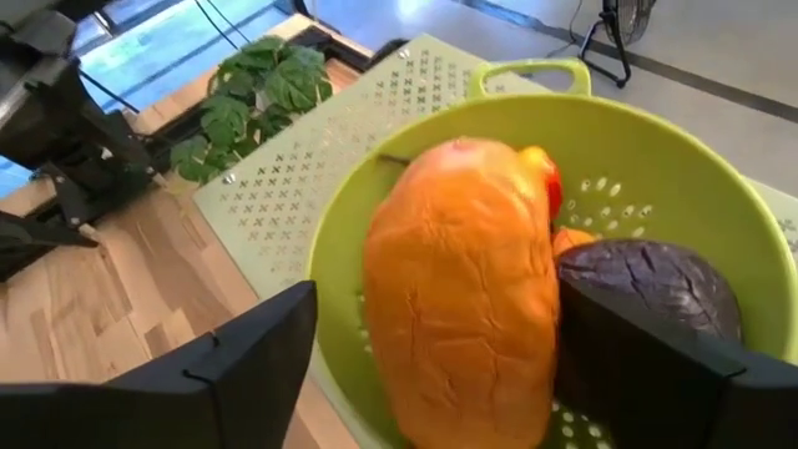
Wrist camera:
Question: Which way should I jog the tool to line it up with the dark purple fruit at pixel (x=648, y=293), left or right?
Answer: Right

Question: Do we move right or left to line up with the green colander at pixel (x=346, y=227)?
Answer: Left

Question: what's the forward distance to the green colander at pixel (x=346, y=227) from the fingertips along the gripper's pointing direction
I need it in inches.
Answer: 2.3 inches

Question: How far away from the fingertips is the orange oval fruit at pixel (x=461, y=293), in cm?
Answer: 1.8 centimetres

